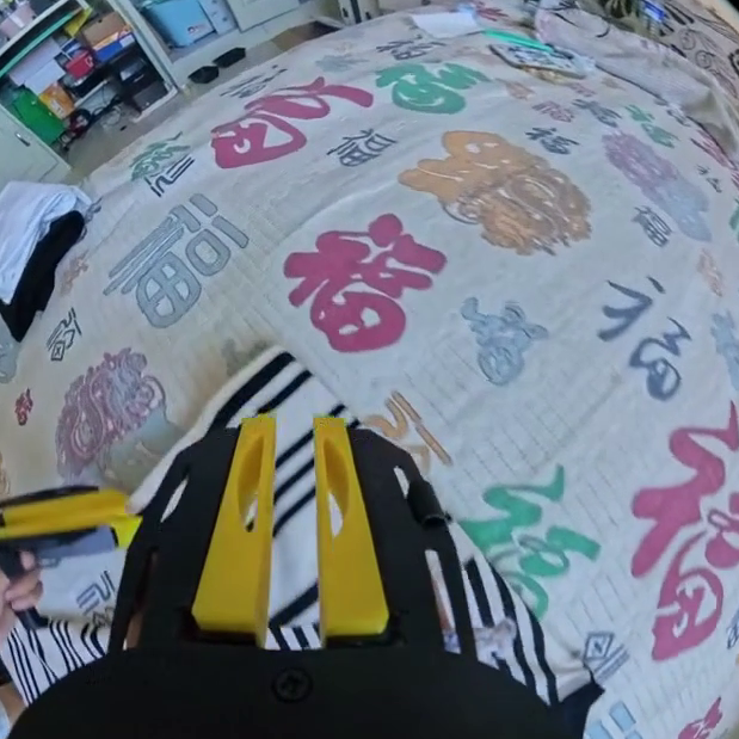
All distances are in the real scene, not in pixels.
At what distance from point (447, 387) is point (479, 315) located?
2.19 inches

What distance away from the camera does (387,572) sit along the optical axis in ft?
0.208

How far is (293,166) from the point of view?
286 mm

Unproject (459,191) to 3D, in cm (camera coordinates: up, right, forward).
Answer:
(14.8, 7.9, 26.2)

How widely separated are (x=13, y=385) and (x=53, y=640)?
0.298 m

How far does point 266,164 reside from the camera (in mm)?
291

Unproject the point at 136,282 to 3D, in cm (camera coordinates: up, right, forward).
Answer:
(9.1, -21.1, 26.0)

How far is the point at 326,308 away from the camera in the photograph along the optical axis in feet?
0.770

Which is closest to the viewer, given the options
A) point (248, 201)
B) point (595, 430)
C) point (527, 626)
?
point (527, 626)

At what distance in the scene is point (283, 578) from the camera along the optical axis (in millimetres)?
177

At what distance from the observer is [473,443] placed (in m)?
0.198

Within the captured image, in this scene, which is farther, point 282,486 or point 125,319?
point 125,319

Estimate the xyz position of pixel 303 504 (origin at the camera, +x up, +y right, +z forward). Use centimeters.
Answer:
(-8.3, -3.9, 19.2)

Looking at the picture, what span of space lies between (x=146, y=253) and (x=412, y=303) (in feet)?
0.827

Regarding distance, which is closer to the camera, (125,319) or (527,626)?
(527,626)

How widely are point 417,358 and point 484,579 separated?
0.142 m

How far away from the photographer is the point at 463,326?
22.2 cm

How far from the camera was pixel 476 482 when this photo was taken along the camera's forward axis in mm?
190

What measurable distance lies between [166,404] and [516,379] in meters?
0.248

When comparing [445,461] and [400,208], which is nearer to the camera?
[445,461]

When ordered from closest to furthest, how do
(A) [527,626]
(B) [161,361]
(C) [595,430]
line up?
(A) [527,626] < (C) [595,430] < (B) [161,361]

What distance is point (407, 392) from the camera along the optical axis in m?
0.211

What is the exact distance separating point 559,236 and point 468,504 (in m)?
0.215
